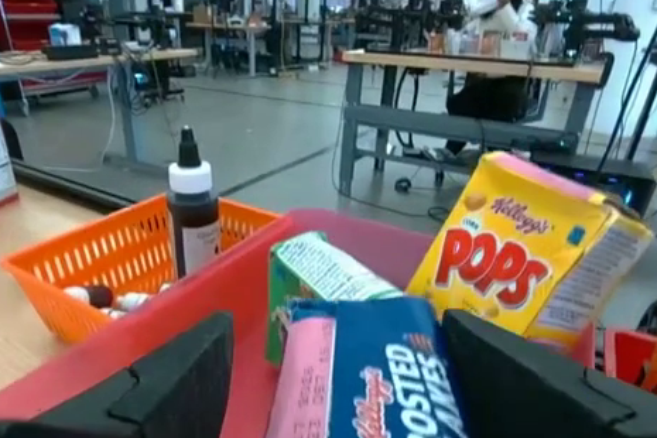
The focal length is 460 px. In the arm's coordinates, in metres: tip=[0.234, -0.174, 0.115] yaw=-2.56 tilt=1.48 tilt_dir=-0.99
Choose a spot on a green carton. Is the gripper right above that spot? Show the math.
Green carton: pixel (325, 277)
Where the gripper would land: below the image
Error right in the image ≈ 0.005 m
Error up in the image ≈ 0.095 m
Image right, in the arm's axes = (cos(yaw), sin(yaw)) = (cos(-2.56), sin(-2.56)) = (-0.836, -0.549)
Image up, in the arm's axes = (-sin(yaw), cos(yaw)) = (0.549, -0.836)
Move = error right × image right + error up × image up = 0.005 × (-0.836, -0.549) + 0.095 × (0.549, -0.836) = (0.048, -0.082) m
New position = tip + move = (0.234, -0.174) + (0.048, -0.082) = (0.282, -0.256) m
Distance to move = √(0.048² + (-0.082)²) = 0.095 m
Lined up (within 0.02 m)? 0.095 ≥ 0.02, so no
